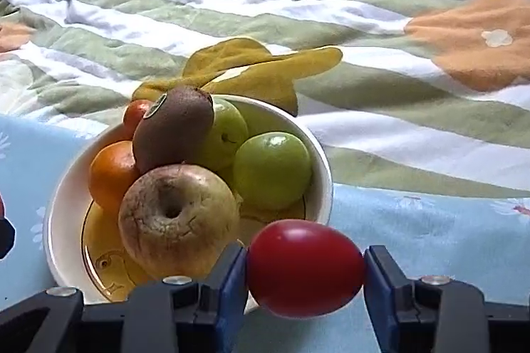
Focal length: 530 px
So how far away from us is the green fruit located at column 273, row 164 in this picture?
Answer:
Approx. 33.5 cm
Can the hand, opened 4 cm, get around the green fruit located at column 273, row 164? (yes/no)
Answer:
No
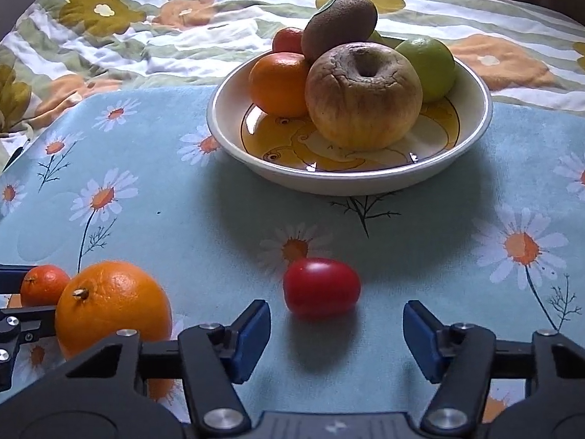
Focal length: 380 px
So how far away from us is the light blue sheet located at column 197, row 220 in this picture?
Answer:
Approx. 22.5 cm
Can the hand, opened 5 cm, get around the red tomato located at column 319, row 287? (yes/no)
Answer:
Yes
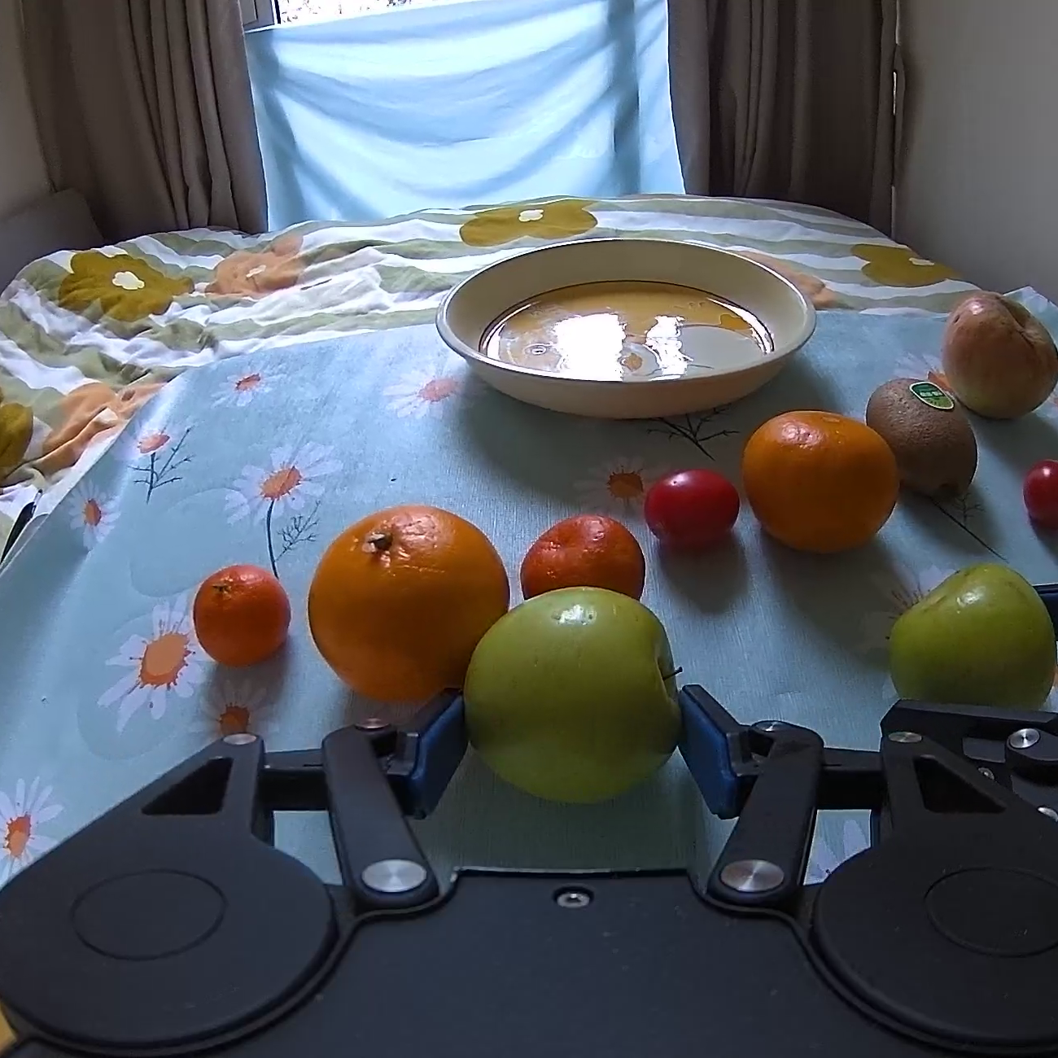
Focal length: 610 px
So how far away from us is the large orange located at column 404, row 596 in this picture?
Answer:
Approx. 15.3 cm
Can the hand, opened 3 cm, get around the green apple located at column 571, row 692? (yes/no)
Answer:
No
